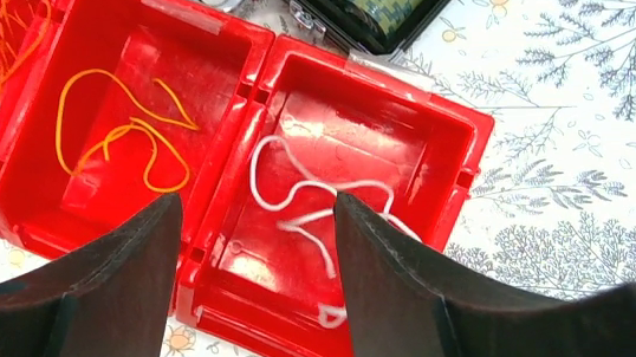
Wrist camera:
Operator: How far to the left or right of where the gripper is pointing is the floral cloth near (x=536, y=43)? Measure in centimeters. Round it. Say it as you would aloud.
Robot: Eighteen centimetres to the right.
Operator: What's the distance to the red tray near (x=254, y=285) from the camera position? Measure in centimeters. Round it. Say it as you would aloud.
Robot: Thirty-one centimetres.
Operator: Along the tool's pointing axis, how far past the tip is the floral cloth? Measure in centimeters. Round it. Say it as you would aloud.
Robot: Seventeen centimetres.
